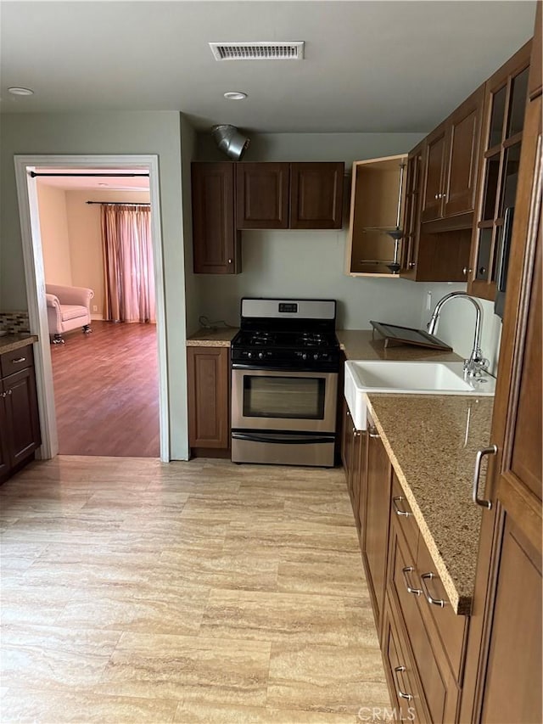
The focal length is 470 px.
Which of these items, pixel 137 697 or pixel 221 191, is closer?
pixel 137 697

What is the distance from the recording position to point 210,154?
3654mm

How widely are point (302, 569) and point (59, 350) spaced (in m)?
5.86

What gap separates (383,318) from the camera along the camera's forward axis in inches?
153

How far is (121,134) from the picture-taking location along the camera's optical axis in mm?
3094

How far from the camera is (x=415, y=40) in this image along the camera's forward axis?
6.40 ft

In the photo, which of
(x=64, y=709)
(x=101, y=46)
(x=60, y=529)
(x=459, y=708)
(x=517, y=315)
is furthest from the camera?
(x=60, y=529)

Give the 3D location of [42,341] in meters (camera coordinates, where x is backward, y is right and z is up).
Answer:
(-3.46, -1.67, 0.15)

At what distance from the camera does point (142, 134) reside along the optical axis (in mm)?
3082

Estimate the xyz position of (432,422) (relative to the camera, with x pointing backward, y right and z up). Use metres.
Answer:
(-1.78, 0.60, -0.23)

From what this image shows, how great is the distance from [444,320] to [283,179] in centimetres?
150

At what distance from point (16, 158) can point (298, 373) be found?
2380 mm

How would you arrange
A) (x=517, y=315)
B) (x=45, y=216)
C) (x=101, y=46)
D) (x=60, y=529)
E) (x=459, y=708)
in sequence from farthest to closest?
(x=45, y=216), (x=60, y=529), (x=101, y=46), (x=459, y=708), (x=517, y=315)

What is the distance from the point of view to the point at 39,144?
124 inches

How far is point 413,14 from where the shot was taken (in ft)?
5.71

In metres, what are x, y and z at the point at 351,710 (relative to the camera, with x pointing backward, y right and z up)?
(-1.64, 0.28, -1.21)

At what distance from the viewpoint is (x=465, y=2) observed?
1.66 m

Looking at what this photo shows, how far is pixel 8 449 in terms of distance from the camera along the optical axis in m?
3.14

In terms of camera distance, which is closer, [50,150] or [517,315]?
[517,315]

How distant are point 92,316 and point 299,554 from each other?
8344 millimetres

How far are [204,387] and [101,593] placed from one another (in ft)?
5.12

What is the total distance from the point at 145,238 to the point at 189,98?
22.1ft

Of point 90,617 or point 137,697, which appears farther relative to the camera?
point 90,617
